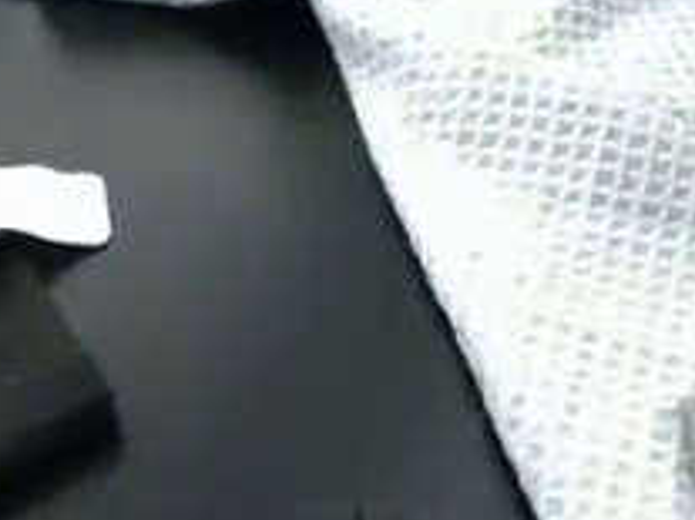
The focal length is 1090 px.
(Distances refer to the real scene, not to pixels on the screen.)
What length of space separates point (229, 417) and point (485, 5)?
0.639 feet

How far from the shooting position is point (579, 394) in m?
0.29

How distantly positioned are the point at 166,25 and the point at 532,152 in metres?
0.16

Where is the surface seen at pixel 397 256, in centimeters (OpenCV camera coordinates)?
(1.5, 0.0, 34.2)

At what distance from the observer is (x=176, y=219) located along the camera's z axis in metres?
0.36

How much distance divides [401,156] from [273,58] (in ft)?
0.27

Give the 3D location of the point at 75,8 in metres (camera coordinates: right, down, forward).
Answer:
(-0.112, -0.102, 0.445)

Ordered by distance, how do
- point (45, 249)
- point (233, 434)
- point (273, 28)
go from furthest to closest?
point (273, 28) > point (45, 249) > point (233, 434)

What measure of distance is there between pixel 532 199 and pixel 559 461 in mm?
97

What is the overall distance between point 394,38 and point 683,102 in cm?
9.8

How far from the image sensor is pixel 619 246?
329 millimetres

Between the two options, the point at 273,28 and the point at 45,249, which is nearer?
the point at 45,249

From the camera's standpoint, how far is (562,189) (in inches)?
13.54

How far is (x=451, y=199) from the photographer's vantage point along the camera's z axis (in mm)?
345

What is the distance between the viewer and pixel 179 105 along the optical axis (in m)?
0.40

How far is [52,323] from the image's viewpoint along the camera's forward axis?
321mm

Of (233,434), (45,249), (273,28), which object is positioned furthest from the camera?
(273,28)

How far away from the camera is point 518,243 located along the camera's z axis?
33.1 centimetres

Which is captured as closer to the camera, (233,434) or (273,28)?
(233,434)

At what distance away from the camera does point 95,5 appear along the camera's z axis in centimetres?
44.6

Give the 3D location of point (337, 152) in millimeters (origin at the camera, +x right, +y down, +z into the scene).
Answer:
(-4, -36, 376)

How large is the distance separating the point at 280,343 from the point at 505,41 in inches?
5.62
